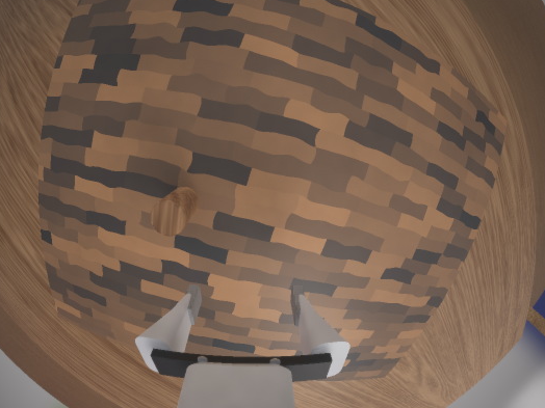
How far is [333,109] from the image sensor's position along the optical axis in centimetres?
16.8

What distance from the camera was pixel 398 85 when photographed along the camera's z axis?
0.543 feet

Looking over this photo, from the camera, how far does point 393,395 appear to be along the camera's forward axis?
30.4cm

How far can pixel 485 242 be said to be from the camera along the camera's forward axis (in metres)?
0.223

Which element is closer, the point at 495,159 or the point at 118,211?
the point at 118,211

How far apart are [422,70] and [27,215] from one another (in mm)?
431

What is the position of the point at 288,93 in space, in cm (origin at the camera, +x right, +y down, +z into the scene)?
(1.2, -8.2, 16.2)

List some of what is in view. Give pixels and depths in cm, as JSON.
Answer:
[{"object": "cylinder", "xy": [174, 211], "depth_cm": 13.3}]

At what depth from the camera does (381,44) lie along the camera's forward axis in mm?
155

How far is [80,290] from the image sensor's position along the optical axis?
0.189 meters

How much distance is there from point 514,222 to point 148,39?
49.6cm

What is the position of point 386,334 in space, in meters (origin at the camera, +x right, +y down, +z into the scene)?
(0.145, 0.161, 0.240)

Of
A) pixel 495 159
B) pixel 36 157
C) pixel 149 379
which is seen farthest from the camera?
pixel 149 379

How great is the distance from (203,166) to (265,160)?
0.047 meters

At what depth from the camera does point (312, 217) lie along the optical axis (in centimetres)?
18.9

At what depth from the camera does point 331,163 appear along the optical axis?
179 mm

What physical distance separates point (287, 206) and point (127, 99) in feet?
0.511

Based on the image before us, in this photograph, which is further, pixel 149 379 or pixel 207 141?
pixel 149 379
